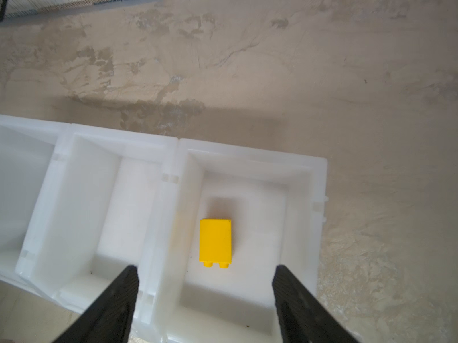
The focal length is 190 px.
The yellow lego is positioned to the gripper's right.
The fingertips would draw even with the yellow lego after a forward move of 8.5 centimeters.
